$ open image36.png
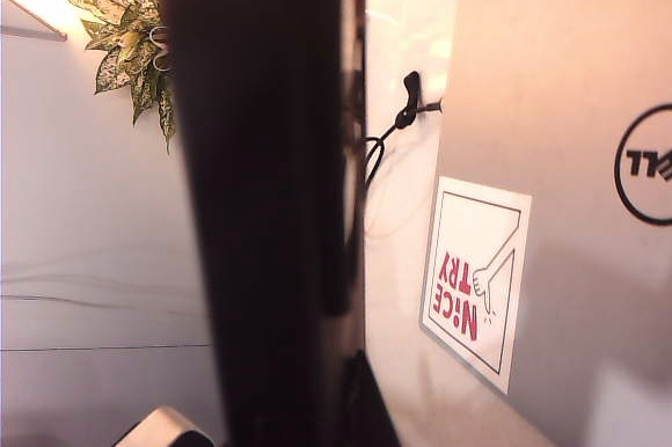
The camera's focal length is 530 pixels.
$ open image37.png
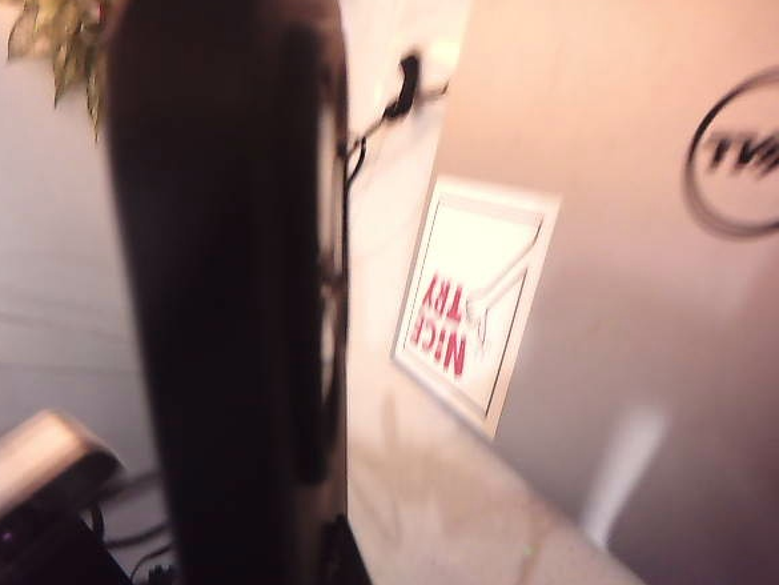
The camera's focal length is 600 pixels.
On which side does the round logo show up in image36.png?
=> right
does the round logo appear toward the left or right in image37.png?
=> right
